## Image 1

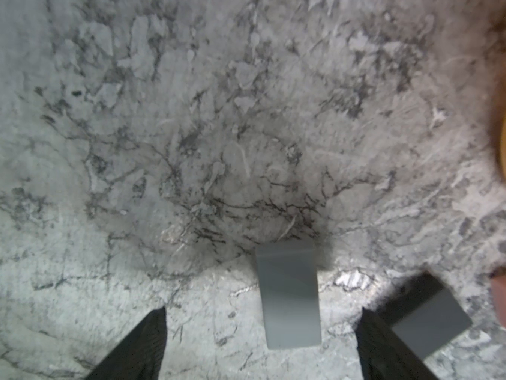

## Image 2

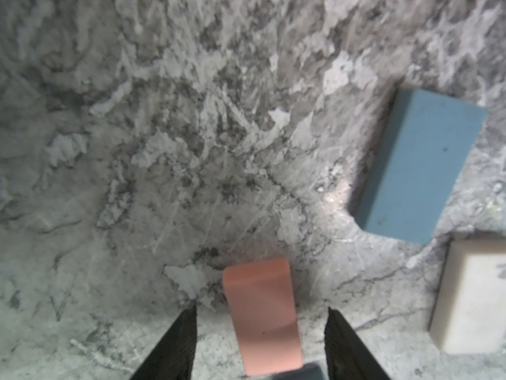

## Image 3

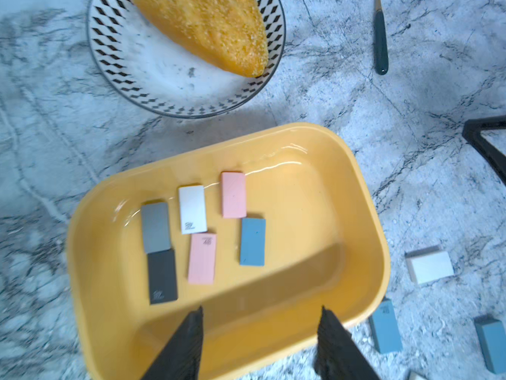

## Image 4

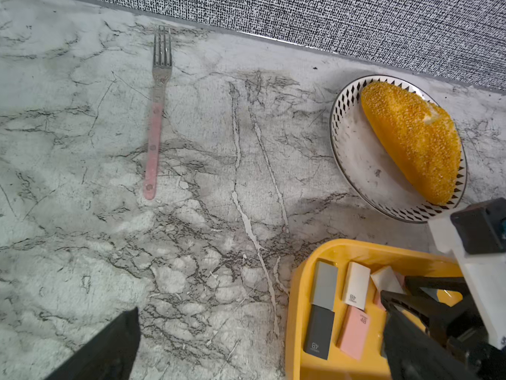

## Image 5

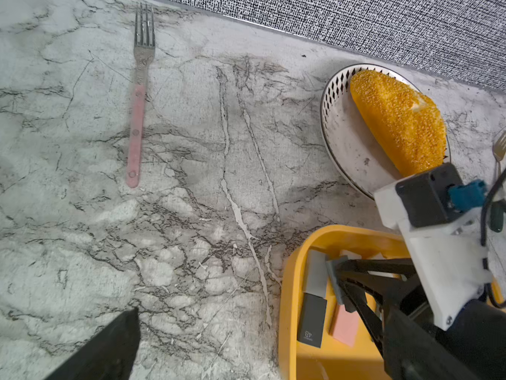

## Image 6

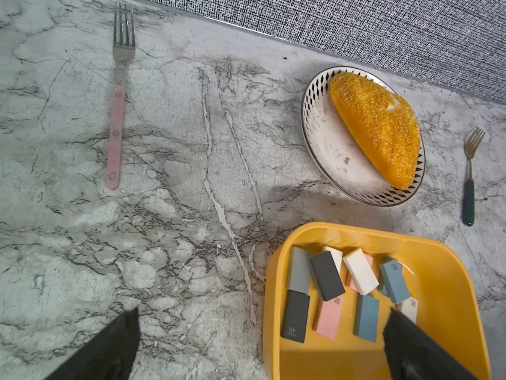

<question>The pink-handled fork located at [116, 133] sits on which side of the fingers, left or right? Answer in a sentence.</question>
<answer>To center on the pink-handled fork located at [116, 133], the arm must translate left.</answer>
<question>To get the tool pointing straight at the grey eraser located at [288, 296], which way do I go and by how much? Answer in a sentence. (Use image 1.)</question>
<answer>To center the grey eraser located at [288, 296] on the tool axis, the gripper moves 1.3 centimetres right and 0.3 centimetres up.</answer>
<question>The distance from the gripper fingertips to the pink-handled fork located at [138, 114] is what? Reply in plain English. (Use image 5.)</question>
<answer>Distance from the fingertips to the pink-handled fork located at [138, 114]: 25.9 centimetres.</answer>
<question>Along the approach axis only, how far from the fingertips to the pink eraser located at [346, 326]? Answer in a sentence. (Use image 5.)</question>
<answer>The pink eraser located at [346, 326] lies ahead of the gripper tips, along the gripper axis, by 11.0 centimetres.</answer>
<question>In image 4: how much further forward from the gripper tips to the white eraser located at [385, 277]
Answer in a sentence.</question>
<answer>The along-axis distance from the fingertips to the white eraser located at [385, 277] works out to 14.3 centimetres.</answer>
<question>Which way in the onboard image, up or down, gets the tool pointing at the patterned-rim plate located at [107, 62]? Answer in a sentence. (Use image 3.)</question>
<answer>Pointing the TCP at the patterned-rim plate located at [107, 62] means moving it in the image up.</answer>
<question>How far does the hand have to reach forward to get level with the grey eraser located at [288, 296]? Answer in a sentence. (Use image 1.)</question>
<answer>The axial distance from the jaws to the grey eraser located at [288, 296] is 0.9 centimetres.</answer>
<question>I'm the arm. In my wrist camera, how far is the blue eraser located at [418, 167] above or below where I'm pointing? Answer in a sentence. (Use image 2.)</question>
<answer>Seen from the wrist camera, the blue eraser located at [418, 167] sits off the gripper axis vertically, at 5.6 centimetres up.</answer>
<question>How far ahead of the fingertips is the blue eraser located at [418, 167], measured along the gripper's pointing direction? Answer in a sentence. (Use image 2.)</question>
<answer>Measured along the approach axis, the fingertips are short of the blue eraser located at [418, 167] by 0.9 centimetres.</answer>
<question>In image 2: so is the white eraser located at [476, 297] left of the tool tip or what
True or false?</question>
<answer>False.</answer>
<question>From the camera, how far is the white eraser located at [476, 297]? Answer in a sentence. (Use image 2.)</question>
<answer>Judging by eye, the white eraser located at [476, 297] is 9.4 centimetres from the camera.</answer>
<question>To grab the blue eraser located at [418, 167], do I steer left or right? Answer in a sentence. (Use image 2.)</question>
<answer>In the photo, the blue eraser located at [418, 167] is found to the right of the gripper.</answer>
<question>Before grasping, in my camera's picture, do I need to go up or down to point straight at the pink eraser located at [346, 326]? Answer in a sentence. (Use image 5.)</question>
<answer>In the gripper's camera frame, the direction toward the pink eraser located at [346, 326] is down.</answer>
